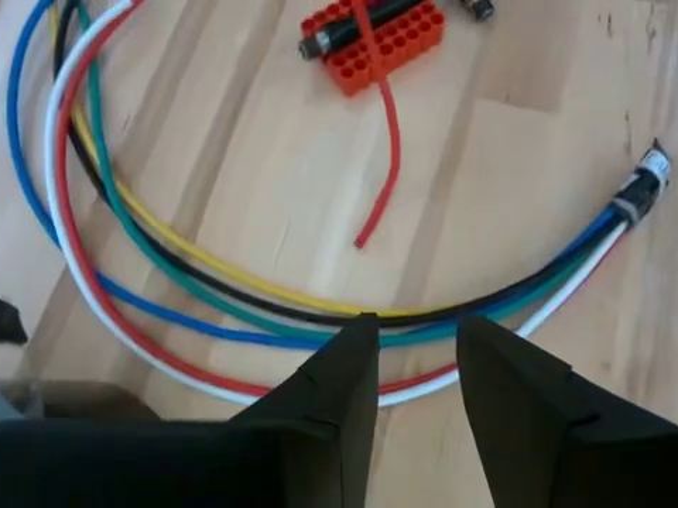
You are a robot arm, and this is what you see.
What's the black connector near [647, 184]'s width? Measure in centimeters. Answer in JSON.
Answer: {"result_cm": 1.6}
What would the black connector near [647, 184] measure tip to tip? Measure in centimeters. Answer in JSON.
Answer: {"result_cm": 3.5}
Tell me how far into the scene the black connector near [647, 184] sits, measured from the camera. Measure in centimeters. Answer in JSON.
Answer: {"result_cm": 20.1}
